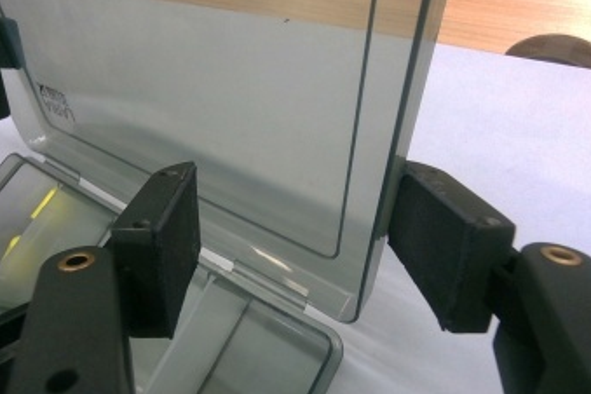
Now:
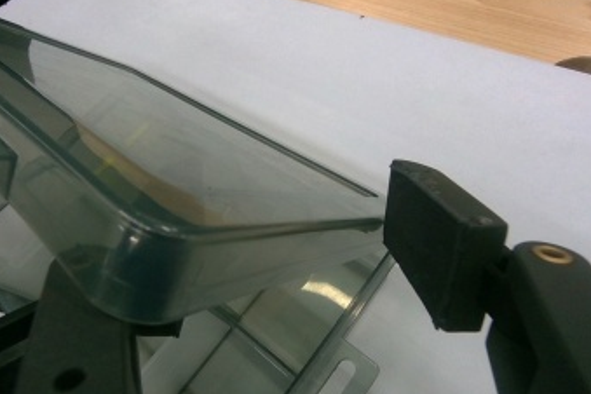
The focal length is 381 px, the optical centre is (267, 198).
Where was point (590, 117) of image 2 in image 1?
[556, 118]
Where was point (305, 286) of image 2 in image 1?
hidden
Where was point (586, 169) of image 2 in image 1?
[560, 187]
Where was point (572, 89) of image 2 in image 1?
[533, 84]
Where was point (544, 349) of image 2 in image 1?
on the gripper
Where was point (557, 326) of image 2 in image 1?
on the gripper
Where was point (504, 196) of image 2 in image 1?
hidden
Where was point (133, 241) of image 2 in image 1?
moved
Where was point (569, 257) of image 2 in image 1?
on the gripper
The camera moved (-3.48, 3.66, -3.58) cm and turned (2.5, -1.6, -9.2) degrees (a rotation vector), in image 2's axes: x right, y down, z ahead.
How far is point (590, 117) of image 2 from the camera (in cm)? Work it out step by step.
In image 1: (556, 118)
Lens distortion: small
With the camera's turn undone = (556, 118) rotated by (-2.5, 1.6, 9.2) degrees = (579, 182)
Shift in y = 182 - 117 = 65 px
Pixels from centre = 182 - 198 = -16 px
Depth = (focal length · move down - pixels from centre · move ahead) / shift = (381 · 3.66 - (-16) · (-3.58)) / 65 = (1394.46 - 57.28) / 65 = 1337.18 / 65 = 20.6 cm
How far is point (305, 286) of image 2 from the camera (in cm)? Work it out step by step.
In image 1: hidden, so can't triangulate
Depth ≈ 19.1 cm
